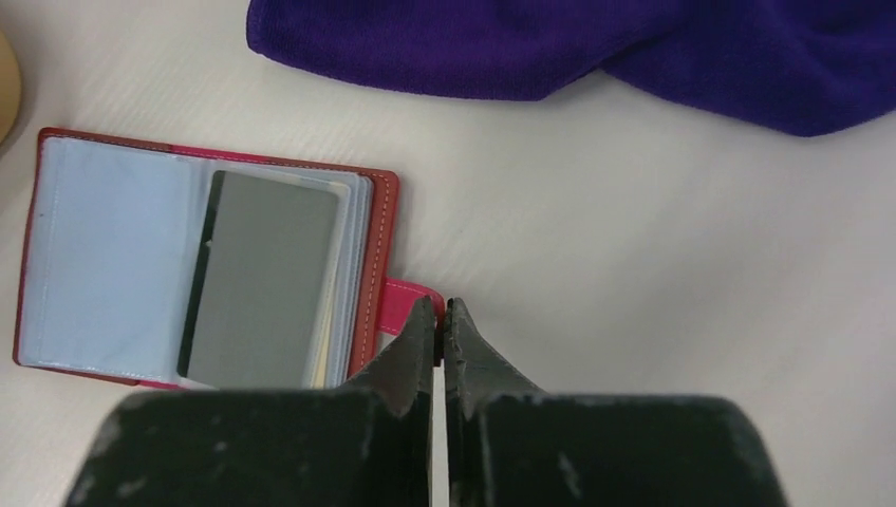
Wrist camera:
Prompt: If a hand at the photo's centre retreats from the grey card located at (250,333), does it go left or right?
Response: Right

Prompt: With the camera held level facing north, which way from centre lies the purple cloth located at (782,63), east or west?
Response: East

